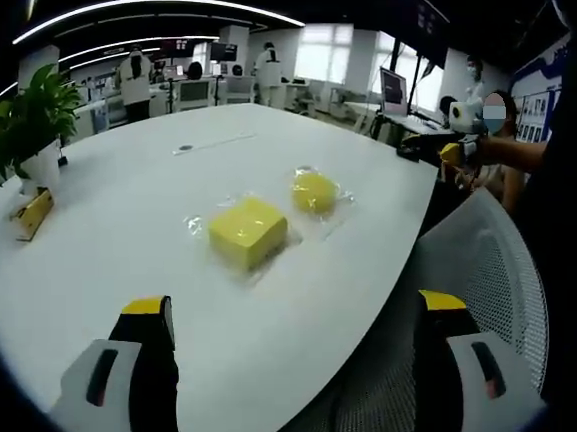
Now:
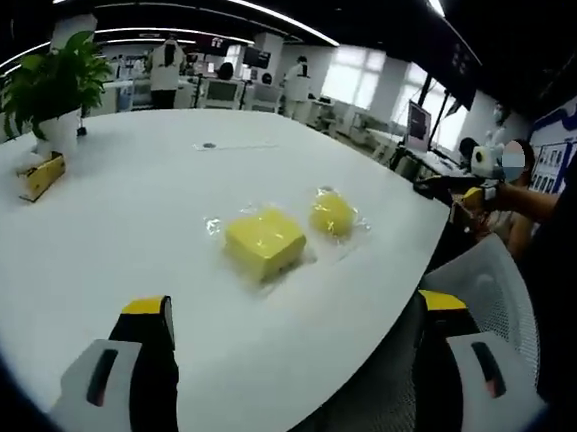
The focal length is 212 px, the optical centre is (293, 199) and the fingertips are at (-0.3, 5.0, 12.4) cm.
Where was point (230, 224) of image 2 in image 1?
[211, 220]
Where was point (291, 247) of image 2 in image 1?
[272, 231]
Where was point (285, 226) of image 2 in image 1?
[264, 212]
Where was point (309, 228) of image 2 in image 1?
[291, 210]
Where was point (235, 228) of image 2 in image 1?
[216, 223]
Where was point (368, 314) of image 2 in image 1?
[362, 287]
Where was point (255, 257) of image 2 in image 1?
[237, 247]
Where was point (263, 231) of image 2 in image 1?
[243, 221]
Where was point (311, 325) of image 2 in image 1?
[304, 306]
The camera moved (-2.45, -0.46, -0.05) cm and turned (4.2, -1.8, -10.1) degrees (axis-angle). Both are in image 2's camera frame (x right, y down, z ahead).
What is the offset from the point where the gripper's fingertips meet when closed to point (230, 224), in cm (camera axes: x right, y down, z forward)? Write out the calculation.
Match in image 1: (211, 220)
Lens distortion: too large to triangulate
Estimated depth ≈ 25.9 cm
Right of the camera ≈ -8.0 cm
Down from the camera ≈ 3.2 cm
Offset = (right, down, depth) - fingertips = (-8.0, 3.2, 25.9) - (-0.3, 5.0, 12.4) = (-7.7, -1.8, 13.5) cm
Would the fingertips close on that exact spot? no
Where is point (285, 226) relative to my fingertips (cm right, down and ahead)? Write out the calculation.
Match in image 1: (264, 212)
Lens distortion: small
With the camera's turn undone = (264, 212) rotated by (-4.2, 1.8, 10.1) degrees = (267, 223)
Shift in x = 267 - 285 = -18 px
Pixels from centre = 267 - 293 = -26 px
Depth = (focal length * move right - pixels from centre * move ahead) / shift = (212 * (-2.45) - (-26) * (-0.05)) / (-18) = (-519.4 - 1.3) / (-18) = -520.7 / (-18) = 28.9 cm
Right of the camera = (x - centre x) * depth / focal length = (285 - 293) * 28.9 / 212 = -1.1 cm
Down from the camera = (y - centre y) * depth / focal length = (226 - 199) * 28.9 / 212 = 3.7 cm
Offset = (right, down, depth) - fingertips = (-1.1, 3.7, 28.9) - (-0.3, 5.0, 12.4) = (-0.8, -1.3, 16.5) cm
Would the fingertips close on that exact spot? no
